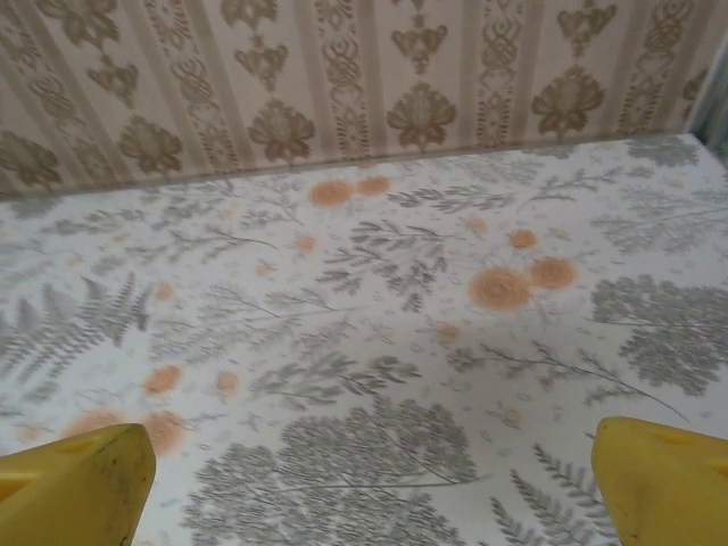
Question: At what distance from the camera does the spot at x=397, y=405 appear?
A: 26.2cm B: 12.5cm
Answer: A

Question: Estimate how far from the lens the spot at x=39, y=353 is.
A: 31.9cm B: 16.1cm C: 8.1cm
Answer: A

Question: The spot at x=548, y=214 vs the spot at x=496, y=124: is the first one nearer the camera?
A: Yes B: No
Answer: A

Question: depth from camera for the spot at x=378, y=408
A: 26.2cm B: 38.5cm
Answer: A

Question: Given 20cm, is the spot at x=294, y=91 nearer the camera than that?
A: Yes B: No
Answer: B

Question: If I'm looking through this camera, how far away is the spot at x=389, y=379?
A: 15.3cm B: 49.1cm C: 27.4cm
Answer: C

